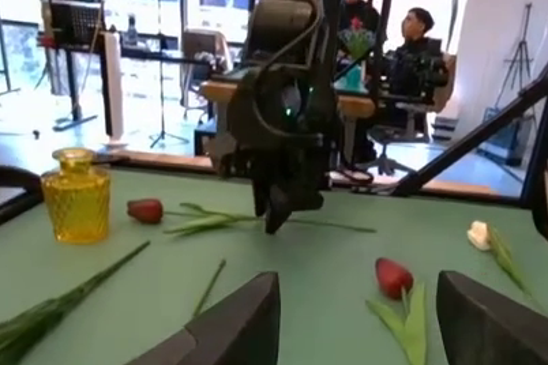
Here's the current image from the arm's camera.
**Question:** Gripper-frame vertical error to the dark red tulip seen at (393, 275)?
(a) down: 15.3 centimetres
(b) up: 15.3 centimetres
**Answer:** (a) down: 15.3 centimetres

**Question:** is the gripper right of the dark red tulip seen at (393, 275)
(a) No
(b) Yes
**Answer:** (a) No

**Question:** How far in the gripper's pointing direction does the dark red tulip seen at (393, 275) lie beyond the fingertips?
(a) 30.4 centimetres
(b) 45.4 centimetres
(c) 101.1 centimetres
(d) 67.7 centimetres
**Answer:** (a) 30.4 centimetres

